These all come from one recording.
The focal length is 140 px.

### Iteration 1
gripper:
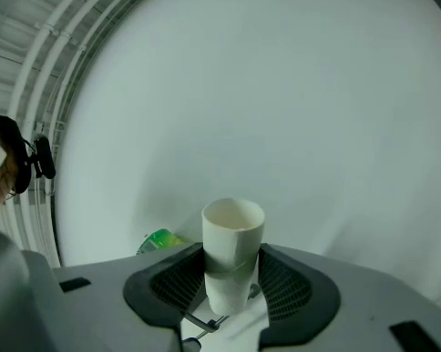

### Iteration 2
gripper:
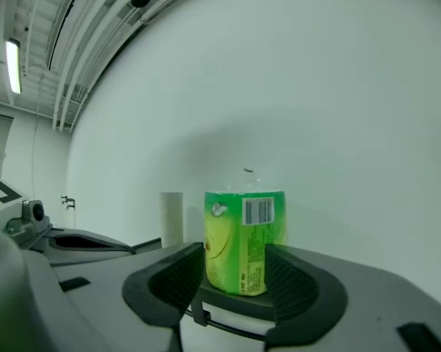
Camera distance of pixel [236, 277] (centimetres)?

10.7 cm

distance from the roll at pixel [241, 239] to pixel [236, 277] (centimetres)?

3.9 cm

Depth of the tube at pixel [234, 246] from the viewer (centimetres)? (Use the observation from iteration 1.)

8.2 cm

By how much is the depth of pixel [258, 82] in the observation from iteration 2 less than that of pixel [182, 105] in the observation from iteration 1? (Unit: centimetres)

7.1 cm

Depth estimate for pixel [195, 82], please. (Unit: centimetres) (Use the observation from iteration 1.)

27.4 cm

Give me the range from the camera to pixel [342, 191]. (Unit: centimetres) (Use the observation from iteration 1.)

17.3 cm

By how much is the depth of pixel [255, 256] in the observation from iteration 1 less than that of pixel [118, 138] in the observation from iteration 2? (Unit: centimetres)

36.9 cm

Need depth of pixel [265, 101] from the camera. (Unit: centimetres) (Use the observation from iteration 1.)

22.1 cm

